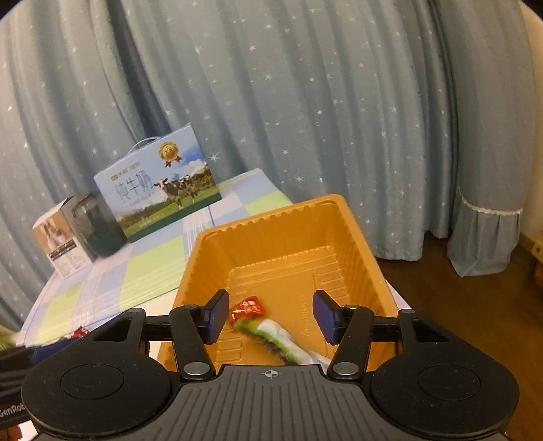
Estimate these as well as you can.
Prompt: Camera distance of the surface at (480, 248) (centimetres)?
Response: Around 89.2 cm.

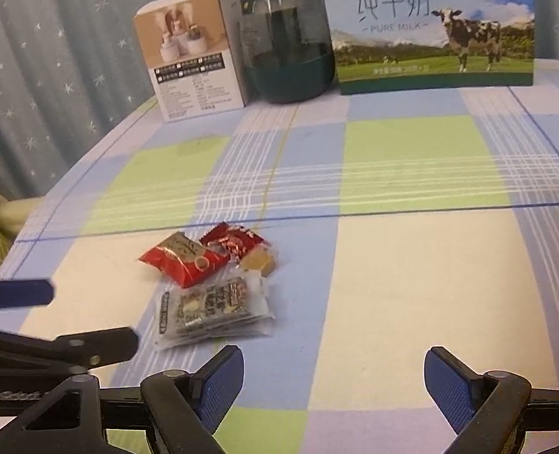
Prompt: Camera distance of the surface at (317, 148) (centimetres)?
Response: Around 44.2 cm.

